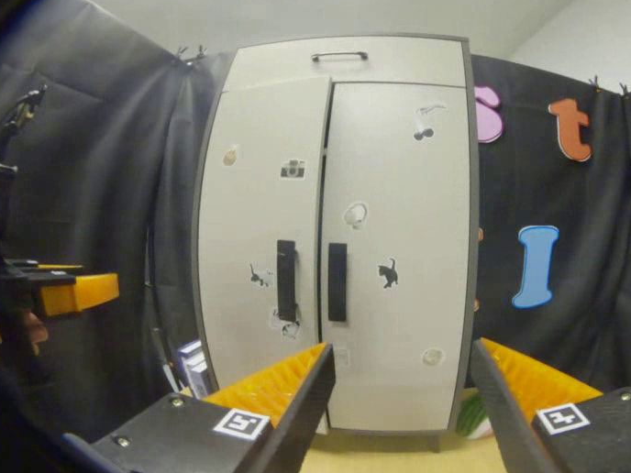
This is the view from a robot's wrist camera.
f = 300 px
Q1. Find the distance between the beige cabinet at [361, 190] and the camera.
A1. I'd say 47.1 cm.

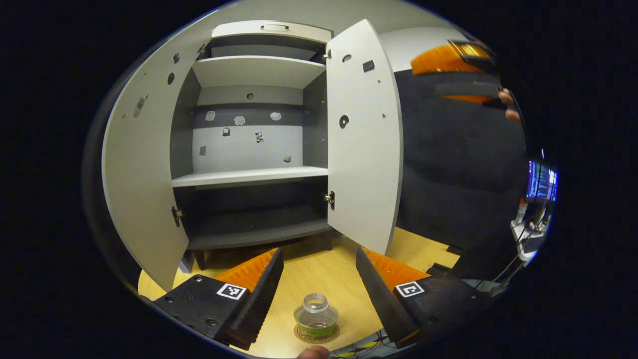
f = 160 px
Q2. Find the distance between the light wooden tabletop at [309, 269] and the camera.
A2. I'd say 42.7 cm.

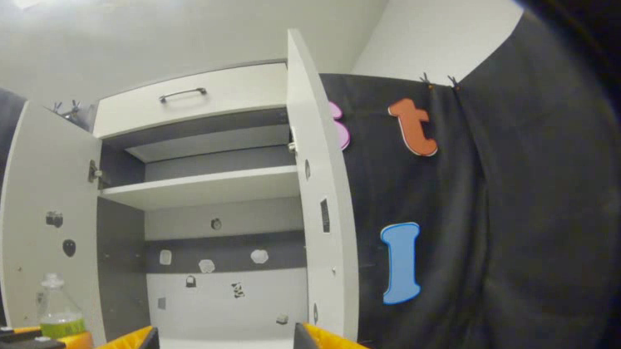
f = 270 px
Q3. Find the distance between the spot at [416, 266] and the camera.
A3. I'd say 87.0 cm.

